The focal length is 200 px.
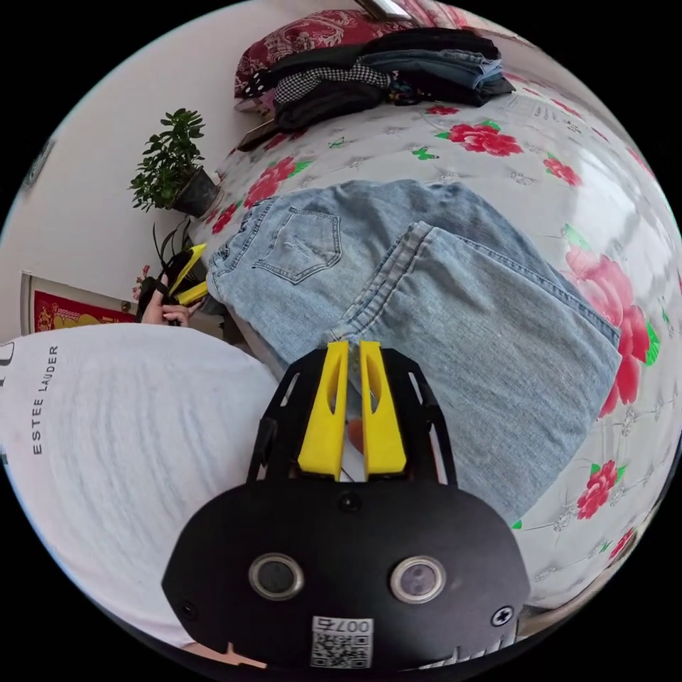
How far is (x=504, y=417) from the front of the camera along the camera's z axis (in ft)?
0.398

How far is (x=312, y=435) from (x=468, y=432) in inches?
5.12

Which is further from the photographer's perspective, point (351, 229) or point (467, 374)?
point (351, 229)

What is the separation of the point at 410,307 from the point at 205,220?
863 millimetres

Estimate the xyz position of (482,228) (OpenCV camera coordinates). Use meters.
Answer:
(0.140, -0.123, 0.152)

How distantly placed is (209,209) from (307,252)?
27.25 inches

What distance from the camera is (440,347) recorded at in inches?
6.06

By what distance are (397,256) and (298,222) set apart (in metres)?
0.180

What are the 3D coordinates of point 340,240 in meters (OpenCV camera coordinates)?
(-0.005, -0.134, 0.225)

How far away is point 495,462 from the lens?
11.6 centimetres

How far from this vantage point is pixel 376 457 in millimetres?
61

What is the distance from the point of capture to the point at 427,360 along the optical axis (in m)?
0.157

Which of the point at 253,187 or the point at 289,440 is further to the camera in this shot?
the point at 253,187

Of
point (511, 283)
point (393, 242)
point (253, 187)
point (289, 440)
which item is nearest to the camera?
point (289, 440)

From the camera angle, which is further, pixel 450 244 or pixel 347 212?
pixel 347 212

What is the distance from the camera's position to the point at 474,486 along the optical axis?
0.393 feet

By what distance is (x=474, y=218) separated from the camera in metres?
0.157

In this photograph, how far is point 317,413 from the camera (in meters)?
0.077

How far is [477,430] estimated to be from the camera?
12.9 cm

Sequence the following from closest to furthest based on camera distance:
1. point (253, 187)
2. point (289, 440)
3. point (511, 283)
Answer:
point (289, 440) < point (511, 283) < point (253, 187)

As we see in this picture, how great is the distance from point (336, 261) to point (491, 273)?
16.5cm

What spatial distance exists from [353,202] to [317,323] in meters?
0.173

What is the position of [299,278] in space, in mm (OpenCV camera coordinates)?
(-56, -88, 234)
